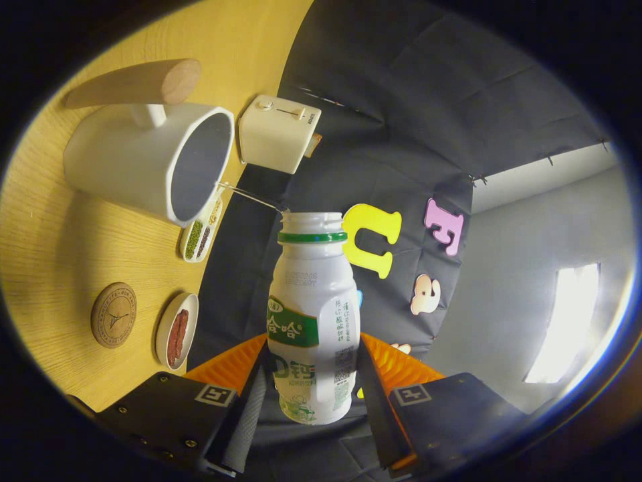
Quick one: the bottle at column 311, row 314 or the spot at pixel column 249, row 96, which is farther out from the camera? Comparing how far the spot at pixel column 249, row 96 and the bottle at column 311, row 314 are from the camera, the farther is the spot at pixel column 249, row 96.
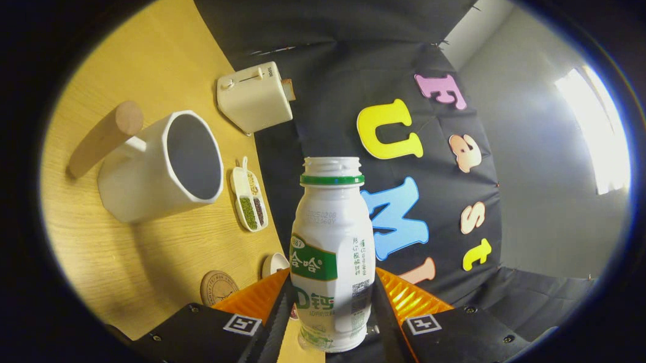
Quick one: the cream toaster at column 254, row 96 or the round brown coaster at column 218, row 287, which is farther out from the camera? Comparing how far the round brown coaster at column 218, row 287 and the cream toaster at column 254, row 96 are from the camera, the farther is the cream toaster.
